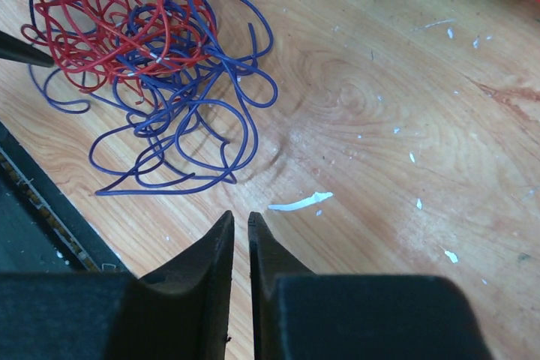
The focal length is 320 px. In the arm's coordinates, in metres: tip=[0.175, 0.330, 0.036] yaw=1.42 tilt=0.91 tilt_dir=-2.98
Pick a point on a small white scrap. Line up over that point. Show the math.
Small white scrap: pixel (319, 196)
Going straight down, the gripper lands at: (262, 213)
Gap right in the picture ≈ 0.030 m
Gap up in the picture ≈ 0.010 m
Picture right, in the arm's axes = (cos(yaw), sin(yaw)) = (cos(1.42), sin(1.42)) = (0.150, 0.989)
Picture up, in the arm's axes = (-sin(yaw), cos(yaw)) = (-0.989, 0.150)
Move = gap right × picture right + gap up × picture up = 0.030 × (0.150, 0.989) + 0.010 × (-0.989, 0.150) = (-0.005, 0.031) m
Goal = tip + move = (0.175, 0.330) + (-0.005, 0.031) = (0.170, 0.361) m
Distance to move = √((-0.005)² + 0.031²) = 0.031 m
Lined up to begin with (within 0.02 m)? 0.031 ≥ 0.02, so no
